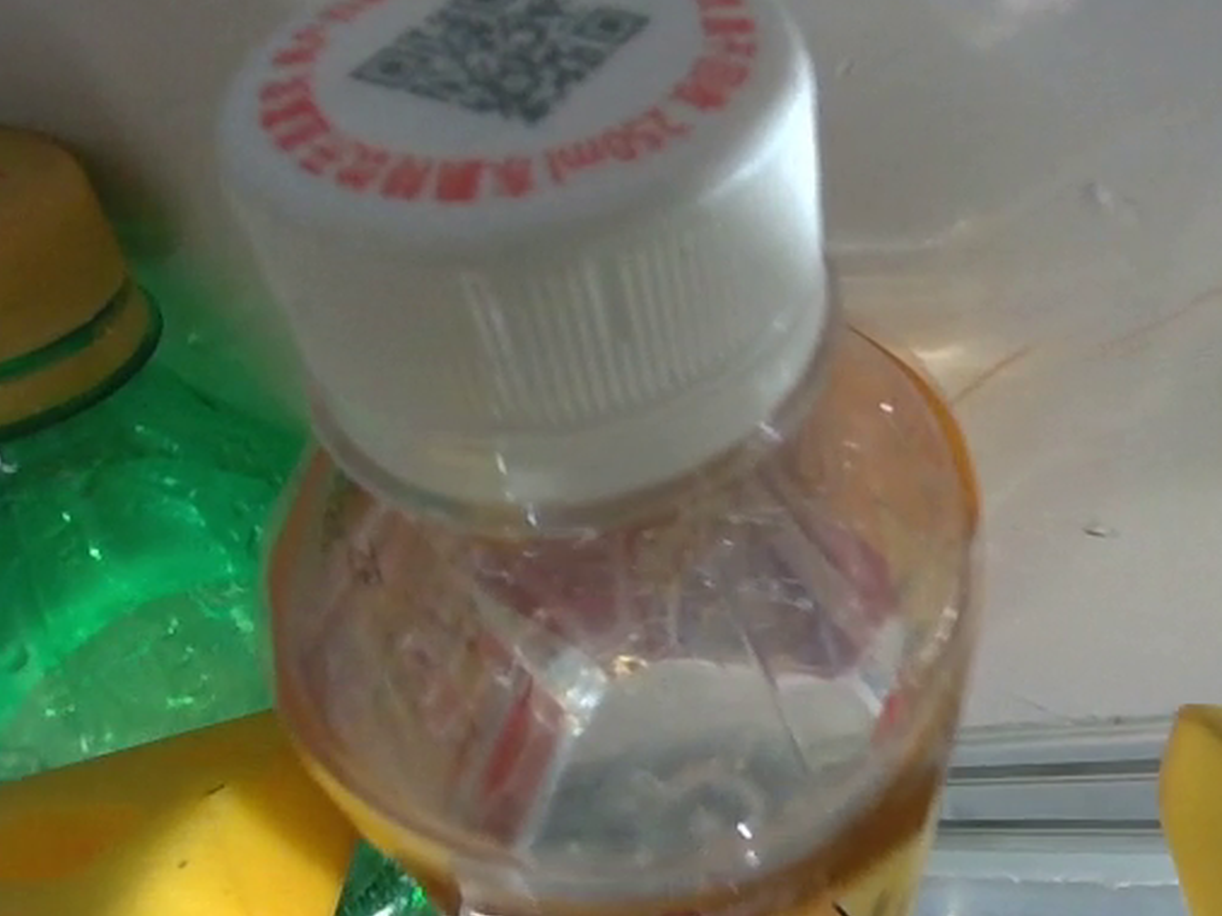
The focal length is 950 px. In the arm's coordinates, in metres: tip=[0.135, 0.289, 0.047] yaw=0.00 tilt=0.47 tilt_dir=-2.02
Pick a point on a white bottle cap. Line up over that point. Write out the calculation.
White bottle cap: pixel (529, 150)
Going straight down, the gripper lands at: (825, 476)
Error right in the image ≈ -0.010 m
Error up in the image ≈ 0.070 m
Image right, in the arm's axes = (cos(yaw), sin(yaw)) = (cos(0.00), sin(0.00)) = (1.000, 0.000)
Image up, in the arm's axes = (-sin(yaw), cos(yaw)) = (0.000, 1.000)
Move = error right * image right + error up * image up = -0.010 * (1.000, 0.000) + 0.070 * (0.000, 1.000) = (-0.010, 0.070) m
New position = tip + move = (0.135, 0.289) + (-0.010, 0.070) = (0.125, 0.359) m
Distance to move = sqrt((-0.010)^2 + 0.070^2) = 0.071 m
Already lined up (within 0.02 m)? 0.071 >= 0.02, so no
